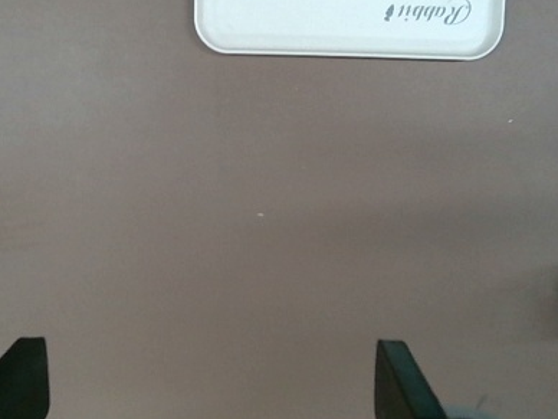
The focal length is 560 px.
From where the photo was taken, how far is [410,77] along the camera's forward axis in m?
0.566

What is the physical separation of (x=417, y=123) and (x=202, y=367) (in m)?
0.345

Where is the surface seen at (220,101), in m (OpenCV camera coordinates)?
(-0.059, -0.110, 0.556)

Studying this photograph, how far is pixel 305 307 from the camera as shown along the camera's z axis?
606 millimetres

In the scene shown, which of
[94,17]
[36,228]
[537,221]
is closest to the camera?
[94,17]

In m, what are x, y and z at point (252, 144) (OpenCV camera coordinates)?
(-0.028, -0.067, 0.567)

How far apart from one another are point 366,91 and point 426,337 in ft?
0.894

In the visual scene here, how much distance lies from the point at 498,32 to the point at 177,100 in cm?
33.1

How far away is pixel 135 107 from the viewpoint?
0.550 m

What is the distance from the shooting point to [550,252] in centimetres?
61.6

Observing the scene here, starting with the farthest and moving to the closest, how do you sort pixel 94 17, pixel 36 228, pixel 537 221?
pixel 537 221
pixel 36 228
pixel 94 17

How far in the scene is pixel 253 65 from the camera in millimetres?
551

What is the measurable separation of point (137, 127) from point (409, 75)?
28.1cm

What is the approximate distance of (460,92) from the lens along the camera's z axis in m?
0.574

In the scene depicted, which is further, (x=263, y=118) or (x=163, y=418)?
(x=163, y=418)

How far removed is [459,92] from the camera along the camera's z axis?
1.882 ft

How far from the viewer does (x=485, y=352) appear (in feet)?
2.073

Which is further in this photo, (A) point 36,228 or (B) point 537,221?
(B) point 537,221

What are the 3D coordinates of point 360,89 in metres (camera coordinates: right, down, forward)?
(0.082, -0.122, 0.565)

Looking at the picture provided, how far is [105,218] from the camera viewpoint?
570mm

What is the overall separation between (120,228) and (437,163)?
0.336m

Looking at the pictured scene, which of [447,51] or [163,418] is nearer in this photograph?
[447,51]

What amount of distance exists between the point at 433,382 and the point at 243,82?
0.383 metres
